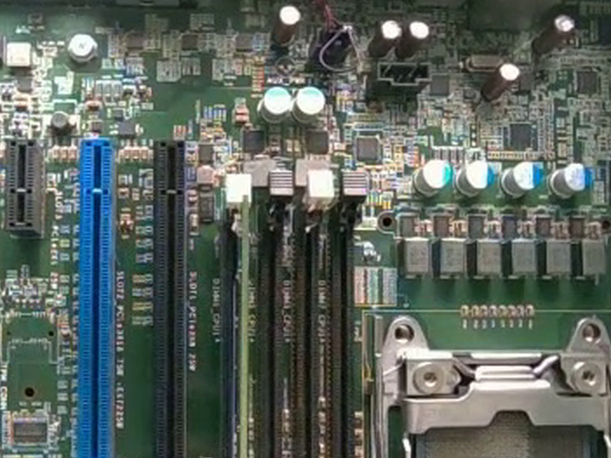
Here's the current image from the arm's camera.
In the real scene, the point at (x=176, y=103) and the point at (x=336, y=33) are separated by 1.9 in, point to point.
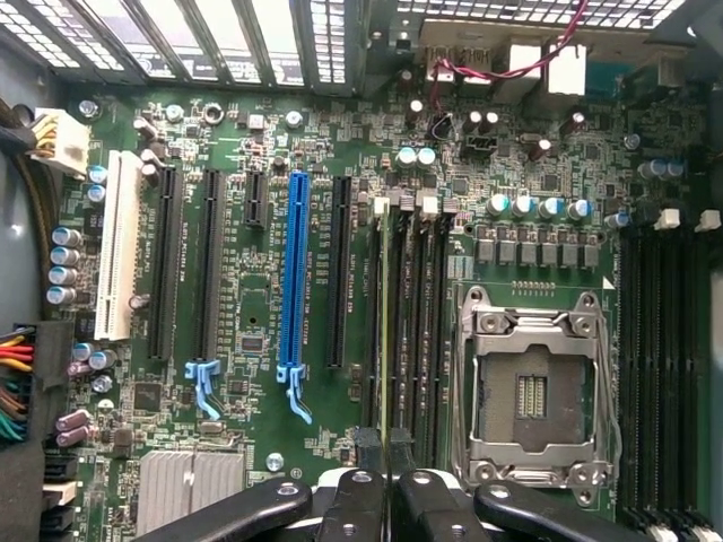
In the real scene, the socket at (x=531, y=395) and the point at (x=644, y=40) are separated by 6.8 in, point to point.
